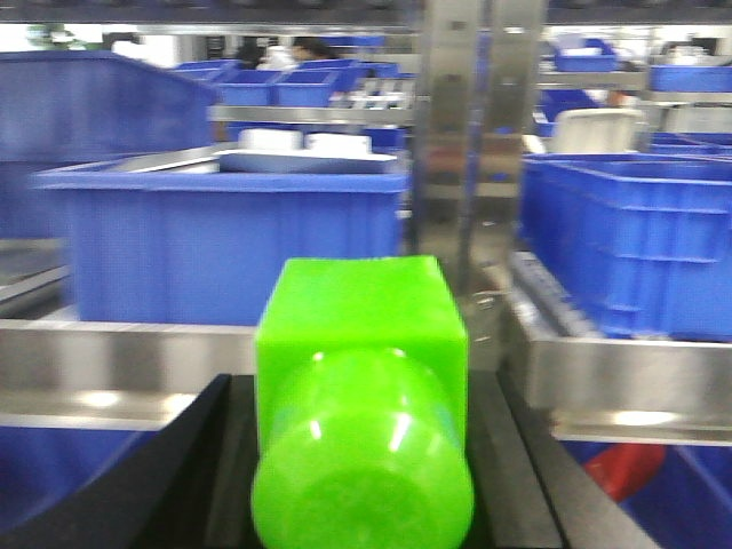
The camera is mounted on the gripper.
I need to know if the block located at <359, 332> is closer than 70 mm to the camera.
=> Nope
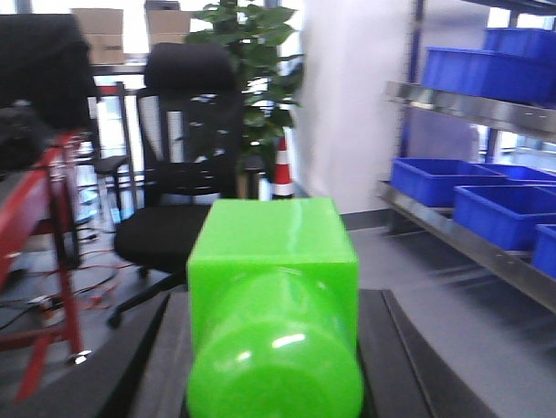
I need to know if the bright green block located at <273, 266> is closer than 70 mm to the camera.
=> Nope
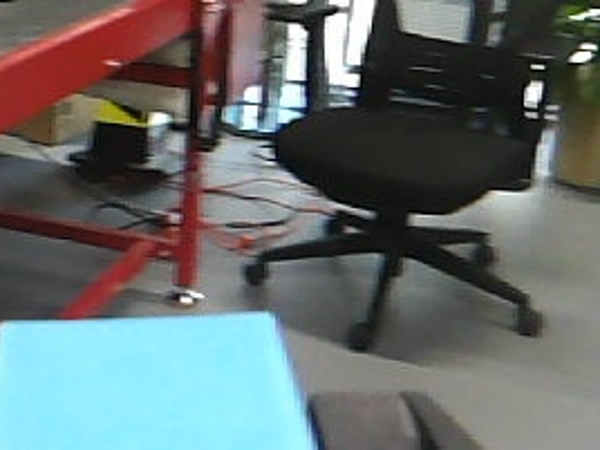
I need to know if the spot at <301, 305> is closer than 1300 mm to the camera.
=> Nope
